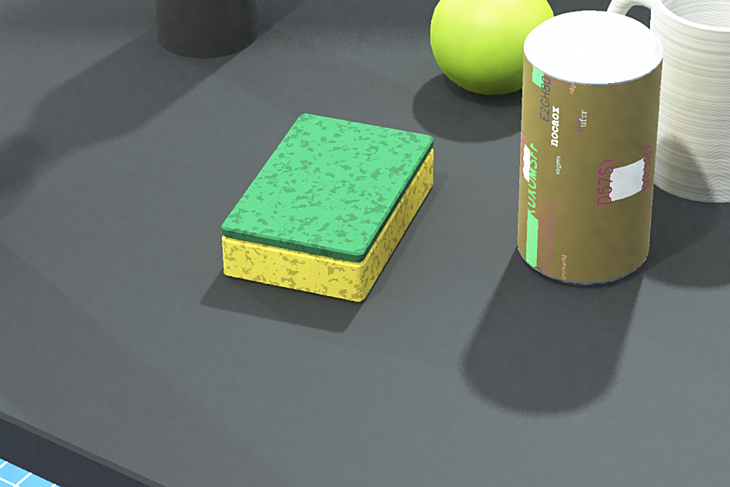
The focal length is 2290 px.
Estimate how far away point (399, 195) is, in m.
1.148
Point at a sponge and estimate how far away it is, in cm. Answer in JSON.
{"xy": [328, 207], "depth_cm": 113.7}
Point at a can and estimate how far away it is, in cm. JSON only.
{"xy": [588, 146], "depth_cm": 108.2}
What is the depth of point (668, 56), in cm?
116.0
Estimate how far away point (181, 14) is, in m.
1.307
